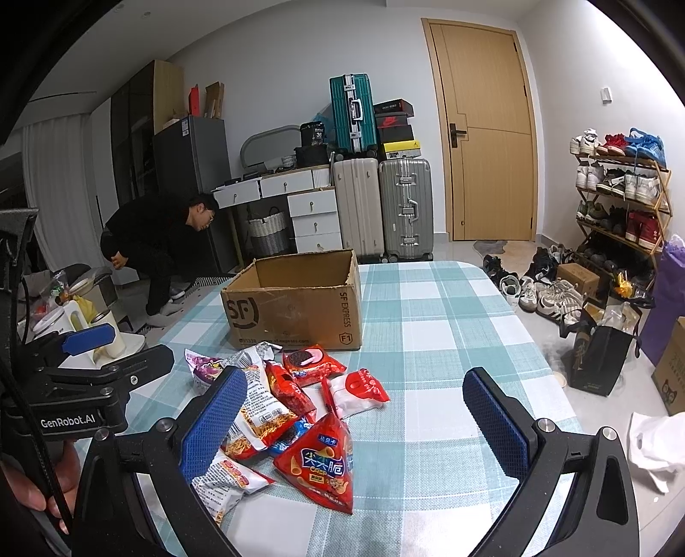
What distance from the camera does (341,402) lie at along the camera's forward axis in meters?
0.274

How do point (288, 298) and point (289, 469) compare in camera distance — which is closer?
point (289, 469)

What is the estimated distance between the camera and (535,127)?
1.802 metres

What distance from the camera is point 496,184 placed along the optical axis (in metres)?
2.198

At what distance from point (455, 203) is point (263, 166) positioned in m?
1.868

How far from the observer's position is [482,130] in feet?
6.427

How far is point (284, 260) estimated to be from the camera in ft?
1.662

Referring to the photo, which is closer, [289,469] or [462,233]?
[289,469]

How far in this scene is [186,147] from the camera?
1673 millimetres

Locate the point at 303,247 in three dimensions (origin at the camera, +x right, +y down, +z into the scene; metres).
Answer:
(-0.423, -0.420, 2.153)

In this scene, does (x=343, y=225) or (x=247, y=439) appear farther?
(x=343, y=225)

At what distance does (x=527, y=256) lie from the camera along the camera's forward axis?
200.9 cm

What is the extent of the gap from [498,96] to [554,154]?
801 mm

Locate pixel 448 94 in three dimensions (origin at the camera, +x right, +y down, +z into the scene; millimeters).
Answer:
(891, -1934, 1825)

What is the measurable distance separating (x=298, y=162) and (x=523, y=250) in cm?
220.3

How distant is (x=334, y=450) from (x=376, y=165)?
1.927 meters

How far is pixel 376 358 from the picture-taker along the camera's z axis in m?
0.369

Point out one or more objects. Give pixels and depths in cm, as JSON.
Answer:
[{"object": "puffy red triangular chip bag", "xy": [319, 463], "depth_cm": 18.5}, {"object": "red cookie packet", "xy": [313, 364], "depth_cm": 33.0}]
